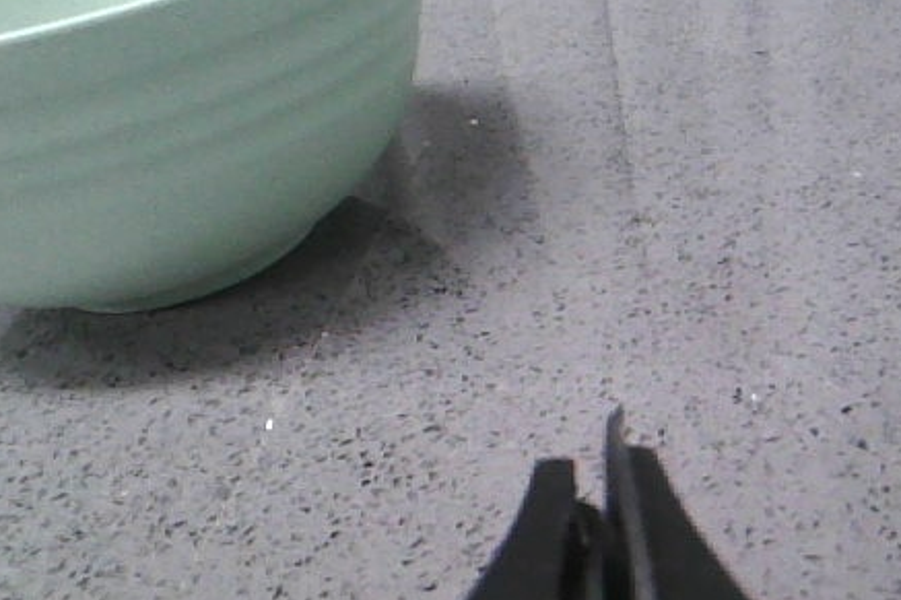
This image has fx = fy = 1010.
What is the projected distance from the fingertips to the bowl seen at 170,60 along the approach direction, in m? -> 0.122 meters
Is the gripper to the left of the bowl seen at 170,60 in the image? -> no
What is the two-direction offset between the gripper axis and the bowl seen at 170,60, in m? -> 0.092 meters to the left, 0.033 meters up
